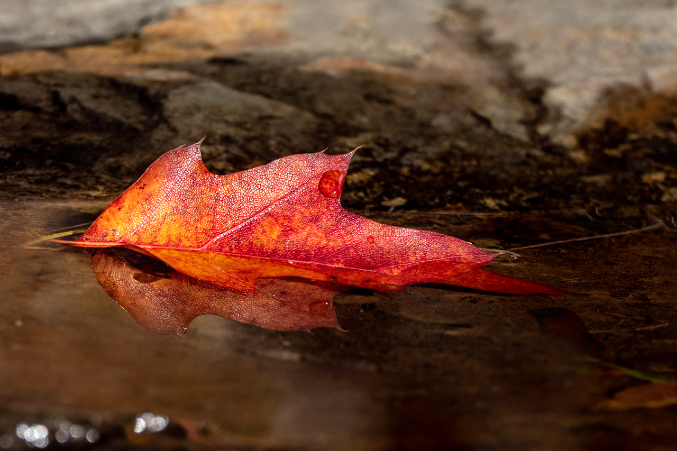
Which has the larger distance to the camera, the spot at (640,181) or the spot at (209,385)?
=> The farther one is the spot at (640,181).
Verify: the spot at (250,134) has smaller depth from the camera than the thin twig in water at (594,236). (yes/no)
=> No.
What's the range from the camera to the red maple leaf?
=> Estimated at 17.1cm.
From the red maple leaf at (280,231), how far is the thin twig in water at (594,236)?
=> Roughly 7.4cm in a straight line.
